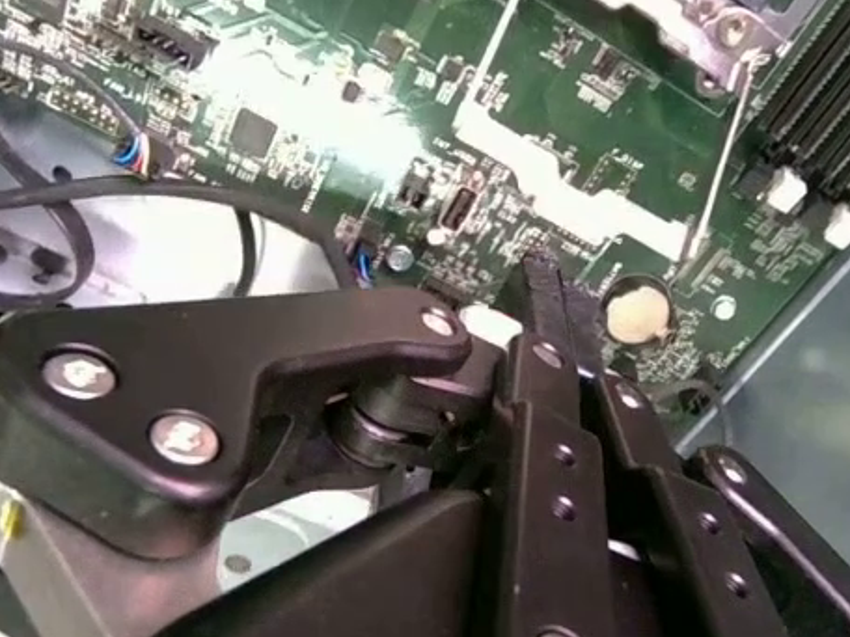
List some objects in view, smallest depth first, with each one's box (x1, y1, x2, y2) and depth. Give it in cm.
- black cable: [233, 209, 259, 298]; 22.9 cm
- black cable: [647, 378, 734, 447]; 24.4 cm

